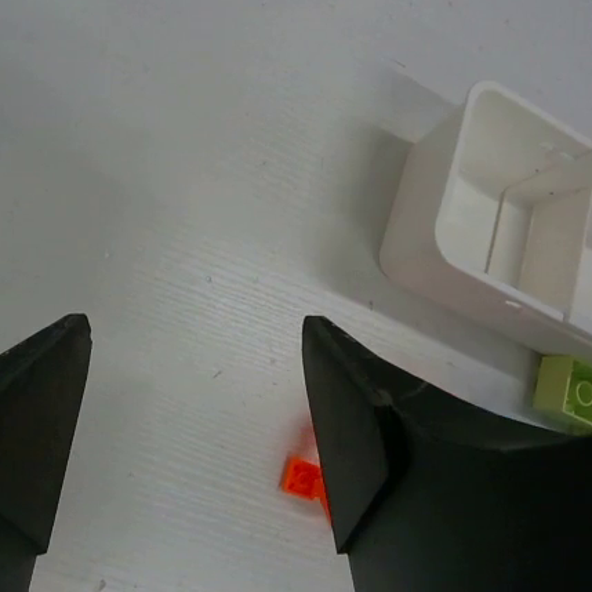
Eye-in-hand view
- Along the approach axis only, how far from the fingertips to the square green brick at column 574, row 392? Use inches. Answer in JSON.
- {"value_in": 1.9}
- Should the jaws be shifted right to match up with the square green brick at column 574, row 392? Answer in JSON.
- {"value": true}
